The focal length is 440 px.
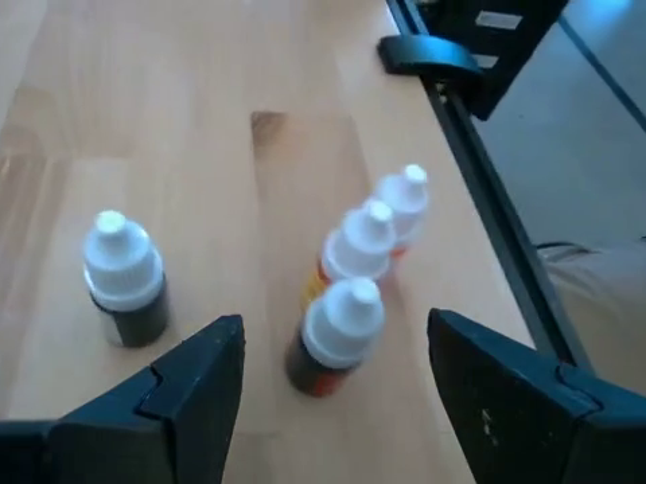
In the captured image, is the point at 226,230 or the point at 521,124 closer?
the point at 226,230

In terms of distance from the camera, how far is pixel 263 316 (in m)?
0.137

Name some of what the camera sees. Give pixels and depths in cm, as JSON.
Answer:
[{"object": "black frame rail", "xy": [466, 128], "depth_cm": 22.0}]

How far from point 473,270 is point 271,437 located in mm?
96

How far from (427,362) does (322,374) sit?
4.6 centimetres

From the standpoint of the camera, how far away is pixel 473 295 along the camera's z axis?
16.1 centimetres

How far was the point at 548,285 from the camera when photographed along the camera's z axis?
0.172 m

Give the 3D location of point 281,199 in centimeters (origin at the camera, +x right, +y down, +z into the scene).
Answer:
(-1.6, -1.6, 16.6)

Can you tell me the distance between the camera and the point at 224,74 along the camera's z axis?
20.1cm

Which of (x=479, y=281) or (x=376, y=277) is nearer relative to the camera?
(x=376, y=277)

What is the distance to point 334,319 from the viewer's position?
9.7cm

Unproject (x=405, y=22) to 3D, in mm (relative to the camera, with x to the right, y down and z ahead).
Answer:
(50, -134, 269)

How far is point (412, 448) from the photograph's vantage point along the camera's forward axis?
0.125m

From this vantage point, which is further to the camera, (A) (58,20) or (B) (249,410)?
(A) (58,20)

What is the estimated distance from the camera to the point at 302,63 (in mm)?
219

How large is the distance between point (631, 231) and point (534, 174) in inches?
13.69

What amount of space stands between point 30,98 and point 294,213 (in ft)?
0.380

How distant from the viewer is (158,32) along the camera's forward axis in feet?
0.683
